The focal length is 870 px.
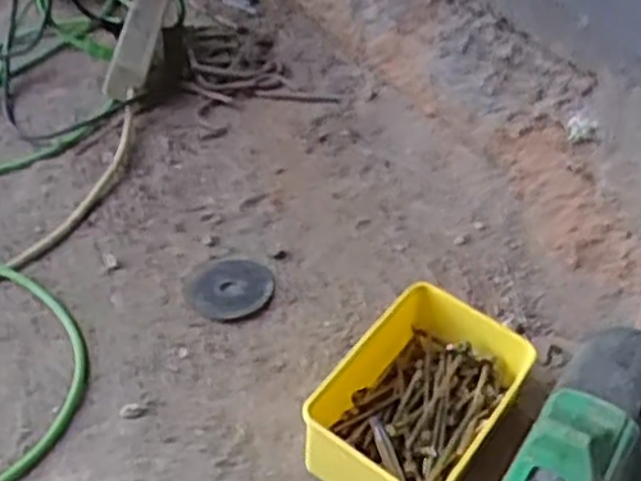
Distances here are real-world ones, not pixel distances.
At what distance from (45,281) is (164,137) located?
0.232 m

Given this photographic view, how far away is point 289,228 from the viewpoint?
841 millimetres

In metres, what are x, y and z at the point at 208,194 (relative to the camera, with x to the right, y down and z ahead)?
(-0.113, -0.047, 0.879)

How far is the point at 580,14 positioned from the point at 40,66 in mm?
664

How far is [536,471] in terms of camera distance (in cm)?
30.5

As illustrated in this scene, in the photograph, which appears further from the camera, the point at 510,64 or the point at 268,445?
the point at 510,64

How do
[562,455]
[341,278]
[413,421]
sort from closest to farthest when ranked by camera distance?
[562,455], [413,421], [341,278]

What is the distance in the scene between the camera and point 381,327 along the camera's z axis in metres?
0.647

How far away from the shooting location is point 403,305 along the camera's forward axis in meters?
0.659

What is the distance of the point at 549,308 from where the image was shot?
0.750 m

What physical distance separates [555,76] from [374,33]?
0.283 meters

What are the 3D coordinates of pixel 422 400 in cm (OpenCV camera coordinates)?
(7.5, 11.8, 64.0)

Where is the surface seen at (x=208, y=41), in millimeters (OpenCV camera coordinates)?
(-139, -247, 1081)

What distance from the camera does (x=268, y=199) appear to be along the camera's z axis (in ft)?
2.862

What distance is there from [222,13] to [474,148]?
45.0 cm

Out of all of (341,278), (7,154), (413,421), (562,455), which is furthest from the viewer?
(7,154)

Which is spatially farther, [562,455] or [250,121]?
[250,121]

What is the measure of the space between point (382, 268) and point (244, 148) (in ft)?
0.796

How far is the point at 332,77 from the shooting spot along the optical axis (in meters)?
1.009

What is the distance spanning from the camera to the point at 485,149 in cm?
83.2

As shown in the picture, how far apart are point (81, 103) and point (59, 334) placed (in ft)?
1.062

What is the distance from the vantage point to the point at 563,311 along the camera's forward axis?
0.746m

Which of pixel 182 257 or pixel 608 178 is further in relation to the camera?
pixel 182 257
